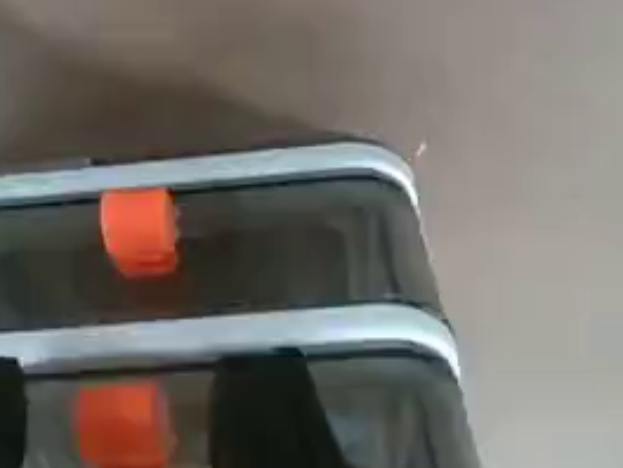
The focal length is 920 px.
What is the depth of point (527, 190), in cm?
23.3
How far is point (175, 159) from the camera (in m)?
0.226
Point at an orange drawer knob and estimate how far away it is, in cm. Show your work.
Position in the image: (121, 429)
Opposite edges: (74, 432), (168, 432)
Apparent size = 168 - 74 = 94 px
Real size ~ 1.7 cm
Depth = focal length * real size / apparent size = 920 * 1.7 / 94 = 16.6 cm
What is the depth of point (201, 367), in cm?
18.0
